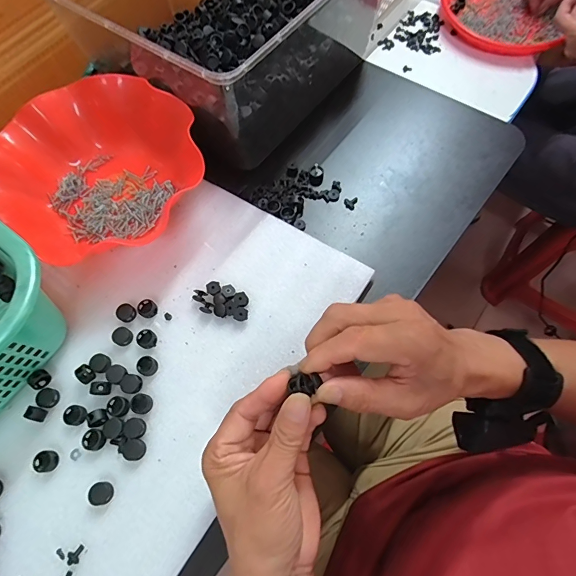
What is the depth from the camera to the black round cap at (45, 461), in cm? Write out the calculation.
Edge pixels: (32, 462), (59, 462)
Physical size across the view ≈ 2.3 cm
Apparent size = 59 - 32 = 27 px
Focal length ≈ 390 px
Depth = focal length · physical size / apparent size = 390 · 2.3 / 27 = 33.2 cm
